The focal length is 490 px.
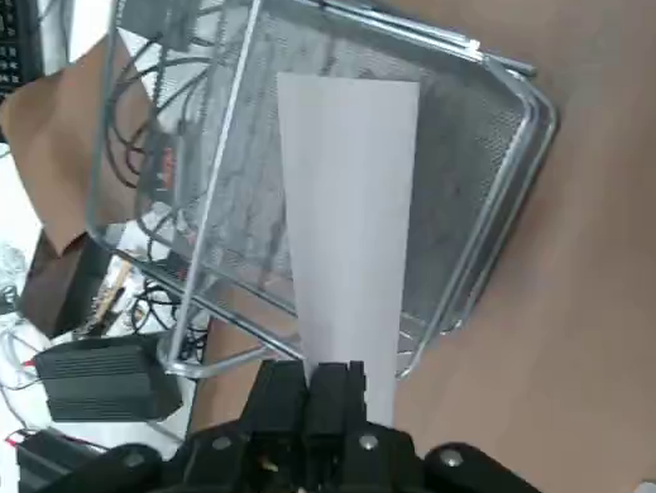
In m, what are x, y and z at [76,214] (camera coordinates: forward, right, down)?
(0.677, -0.345, -0.044)

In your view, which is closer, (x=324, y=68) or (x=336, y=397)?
(x=336, y=397)

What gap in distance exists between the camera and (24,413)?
96.7 centimetres

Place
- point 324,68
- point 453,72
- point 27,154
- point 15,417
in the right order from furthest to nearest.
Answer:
point 15,417 → point 27,154 → point 324,68 → point 453,72

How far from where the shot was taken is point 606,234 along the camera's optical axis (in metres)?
0.463

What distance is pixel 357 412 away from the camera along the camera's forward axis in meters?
0.123

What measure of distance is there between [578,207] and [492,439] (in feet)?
0.929

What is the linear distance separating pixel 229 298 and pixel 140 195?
14.1 centimetres

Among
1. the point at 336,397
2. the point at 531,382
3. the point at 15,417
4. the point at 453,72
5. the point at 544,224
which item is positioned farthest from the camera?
the point at 15,417

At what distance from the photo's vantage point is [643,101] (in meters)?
0.424

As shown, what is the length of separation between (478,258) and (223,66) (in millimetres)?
287

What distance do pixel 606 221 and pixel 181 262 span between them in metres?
0.413

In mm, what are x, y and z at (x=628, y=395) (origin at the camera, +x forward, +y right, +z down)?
(489, 307, 152)

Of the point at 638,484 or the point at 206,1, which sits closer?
the point at 206,1

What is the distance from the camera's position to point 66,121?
0.703 meters

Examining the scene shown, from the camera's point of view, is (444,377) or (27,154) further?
(27,154)

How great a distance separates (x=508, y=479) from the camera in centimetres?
9.4

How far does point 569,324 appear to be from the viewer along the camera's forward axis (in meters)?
0.497

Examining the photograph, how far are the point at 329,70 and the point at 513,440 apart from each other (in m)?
0.451

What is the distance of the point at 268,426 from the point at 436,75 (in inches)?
11.69

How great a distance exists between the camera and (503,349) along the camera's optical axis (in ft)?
1.747

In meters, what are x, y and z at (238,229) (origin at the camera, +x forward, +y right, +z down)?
(0.448, -0.081, -0.016)

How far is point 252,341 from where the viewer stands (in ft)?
2.246
